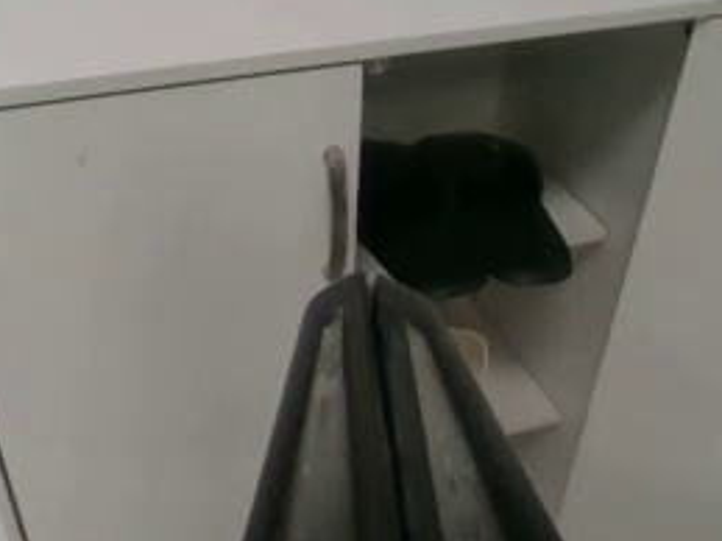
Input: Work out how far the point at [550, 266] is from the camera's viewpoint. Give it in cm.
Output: It's about 65.9 cm away.
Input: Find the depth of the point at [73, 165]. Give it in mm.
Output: Somewhere near 446 mm.
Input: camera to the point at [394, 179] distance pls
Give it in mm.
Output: Close to 714 mm.
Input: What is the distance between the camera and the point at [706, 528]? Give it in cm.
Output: Close to 74.4 cm.
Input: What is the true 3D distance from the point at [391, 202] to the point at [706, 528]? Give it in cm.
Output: 36.7 cm or so.
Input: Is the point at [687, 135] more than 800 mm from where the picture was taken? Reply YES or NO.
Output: NO.
